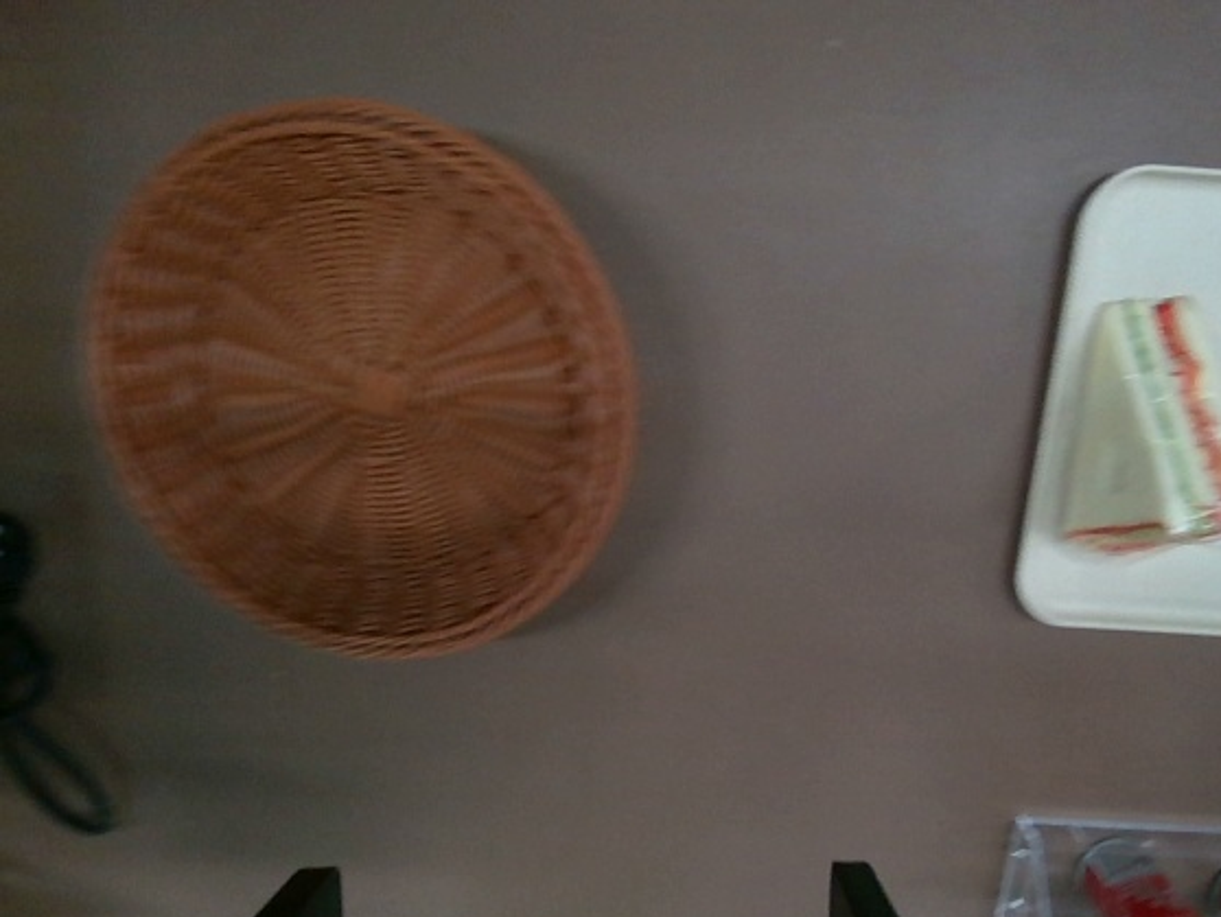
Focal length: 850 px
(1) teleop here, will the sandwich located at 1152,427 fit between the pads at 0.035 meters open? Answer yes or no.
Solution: No.
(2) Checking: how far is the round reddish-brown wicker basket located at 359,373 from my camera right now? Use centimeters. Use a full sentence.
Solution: Along the camera's viewing axis, the round reddish-brown wicker basket located at 359,373 is 49.4 centimeters out.
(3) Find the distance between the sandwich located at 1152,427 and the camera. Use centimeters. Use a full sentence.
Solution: The depth of the sandwich located at 1152,427 is 44.3 centimeters.
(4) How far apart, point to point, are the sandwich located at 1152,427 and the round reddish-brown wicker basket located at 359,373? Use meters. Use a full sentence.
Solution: Taking depth into account, the sandwich located at 1152,427 and the round reddish-brown wicker basket located at 359,373 are 0.440 meters apart.
